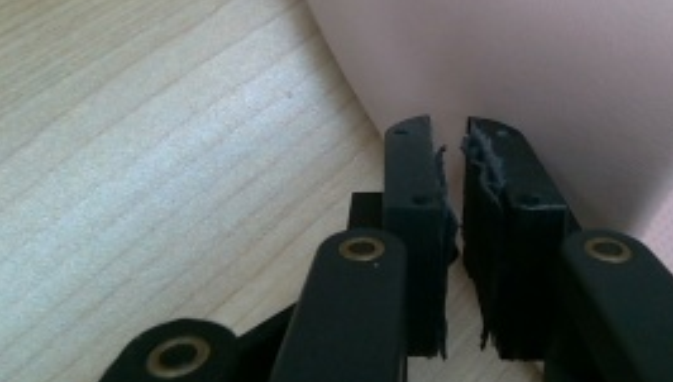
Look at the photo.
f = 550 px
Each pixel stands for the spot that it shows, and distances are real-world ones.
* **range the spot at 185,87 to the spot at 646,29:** 10 centimetres.
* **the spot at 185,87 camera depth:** 13 centimetres.
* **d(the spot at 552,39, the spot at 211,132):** 8 centimetres.
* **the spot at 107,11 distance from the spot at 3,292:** 6 centimetres.
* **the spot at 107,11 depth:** 13 centimetres.
